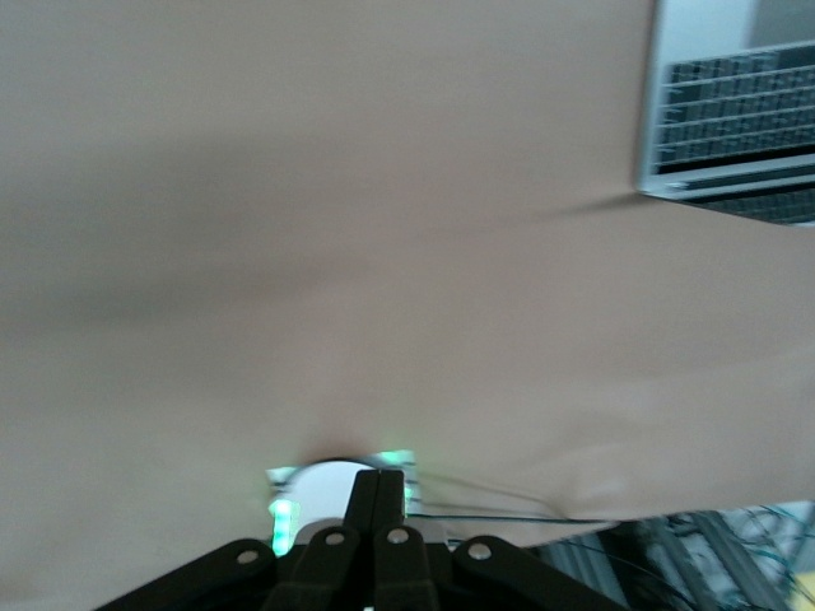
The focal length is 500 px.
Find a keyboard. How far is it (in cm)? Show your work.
Pixel: (740, 108)
Opposite edges: (728, 57), (743, 162)
Size in the image = sqrt((743 - 728)^2 + (162 - 57)^2) = 106 px
Physical size ≈ 10.7 cm
Distance from the camera = focal length * physical size / size in the image = 500 * 10.7 / 106 = 50.5 cm
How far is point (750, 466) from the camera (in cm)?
79.2
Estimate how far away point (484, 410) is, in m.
0.662
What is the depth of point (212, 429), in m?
0.629
